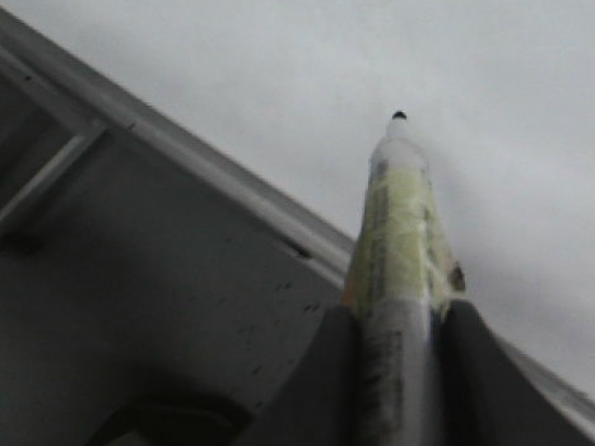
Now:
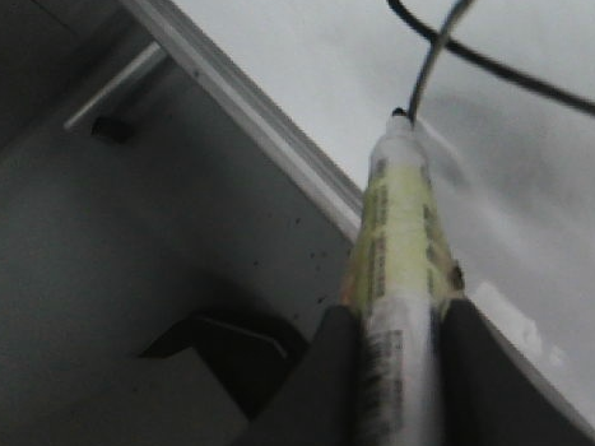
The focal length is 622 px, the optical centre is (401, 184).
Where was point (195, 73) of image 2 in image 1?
[132, 125]
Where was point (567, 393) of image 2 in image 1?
hidden
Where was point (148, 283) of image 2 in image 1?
[76, 388]
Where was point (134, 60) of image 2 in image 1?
[38, 170]
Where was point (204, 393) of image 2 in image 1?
out of view
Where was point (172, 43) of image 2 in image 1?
[110, 107]
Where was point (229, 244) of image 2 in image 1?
[156, 332]
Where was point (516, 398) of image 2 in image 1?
on the gripper
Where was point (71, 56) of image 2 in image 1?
out of view
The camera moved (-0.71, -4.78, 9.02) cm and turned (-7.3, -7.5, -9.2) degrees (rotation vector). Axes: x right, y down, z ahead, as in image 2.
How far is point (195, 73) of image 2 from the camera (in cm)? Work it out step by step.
Match in image 1: (132, 125)
Lens distortion: small
Corrected for the turn = (132, 125) rotated by (7.3, 7.5, 9.2) degrees = (237, 13)
Shift in y = 13 − 73 = -60 px
Pixels from centre = 13 − 184 = -171 px
Depth = (focal length × move down − pixels from centre × move ahead) / shift = (622 × (-4.78) − (-171) × 9.02) / (-60) = (-2973.16 − (-1542.42)) / (-60) = -1430.74 / (-60) = 23.8 cm
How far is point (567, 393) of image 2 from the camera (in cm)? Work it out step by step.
Match in image 1: hidden, so can't triangulate
Depth by eye ≈ 19.3 cm
